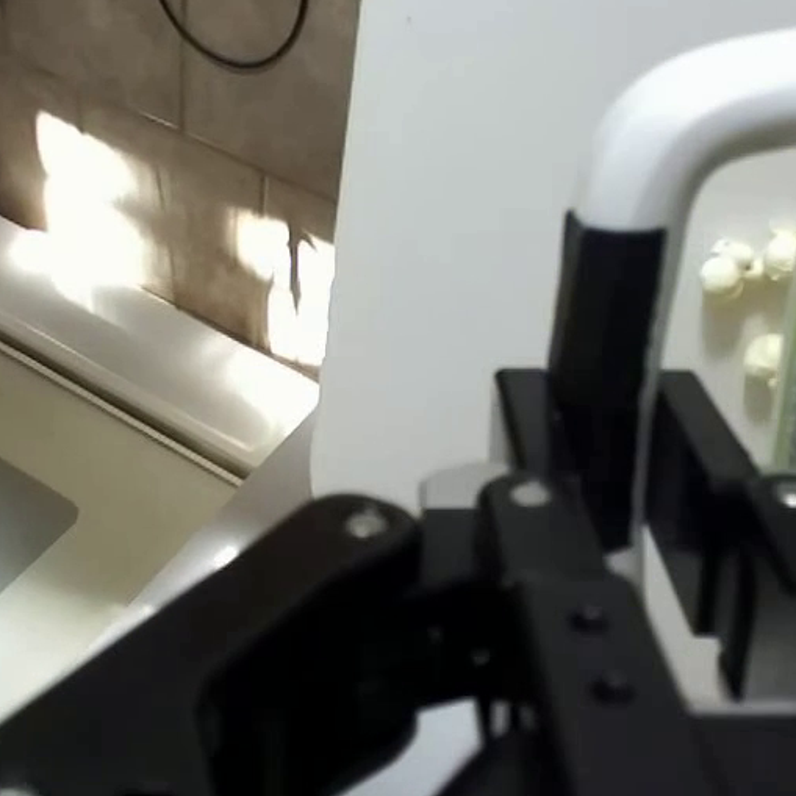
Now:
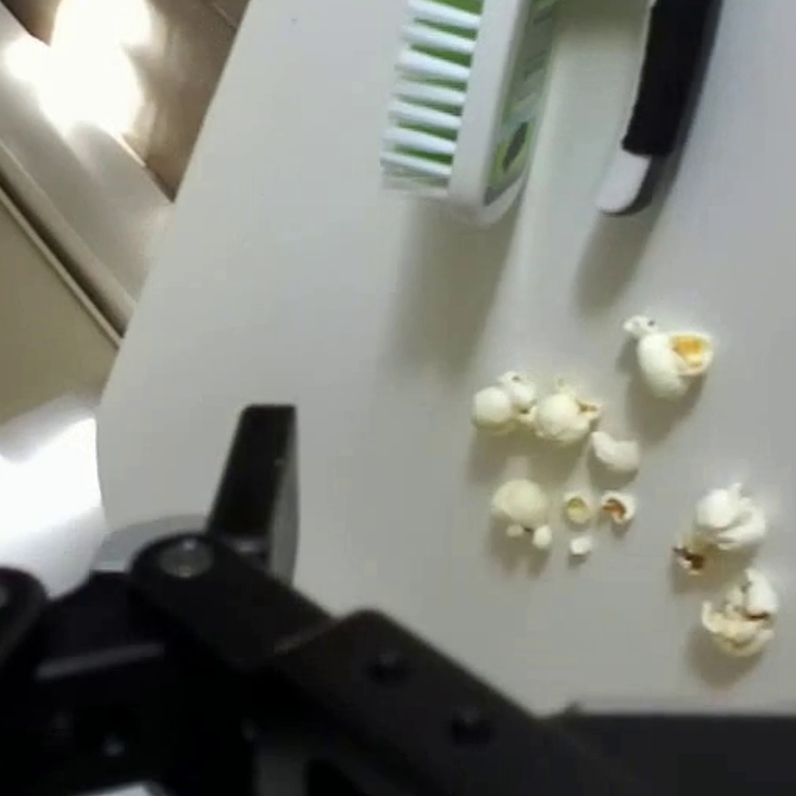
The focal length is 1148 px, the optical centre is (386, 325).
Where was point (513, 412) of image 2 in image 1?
[748, 271]
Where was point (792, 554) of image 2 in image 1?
out of view
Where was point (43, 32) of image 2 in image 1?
[35, 221]
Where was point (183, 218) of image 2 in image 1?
[360, 245]
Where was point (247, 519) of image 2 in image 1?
on the gripper
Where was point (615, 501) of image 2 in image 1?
out of view
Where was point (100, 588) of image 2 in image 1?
on the gripper
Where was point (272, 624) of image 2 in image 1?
on the gripper
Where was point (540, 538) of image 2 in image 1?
out of view
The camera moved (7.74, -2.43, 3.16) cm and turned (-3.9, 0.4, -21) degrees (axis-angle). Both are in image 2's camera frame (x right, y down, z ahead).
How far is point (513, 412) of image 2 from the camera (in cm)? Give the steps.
Match in image 1: (748, 271)
Lens distortion: small
Corrected for the turn = (748, 271) rotated by (3.9, -0.4, 21) degrees = (749, 326)
Disparity in x = 749 - 513 = 236 px
Pixels from centre = 749 - 386 = 363 px
Depth = (focal length × move right - pixels from centre × move ahead) / disparity = (1148 × 7.74 - 363 × 3.16) / 236 = (8885.52 - 1147.08) / 236 = 7738.44 / 236 = 32.8 cm
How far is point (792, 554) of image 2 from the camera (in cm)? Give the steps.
Match in image 1: out of view, so can't triangulate
Depth by eye ≈ 29.4 cm
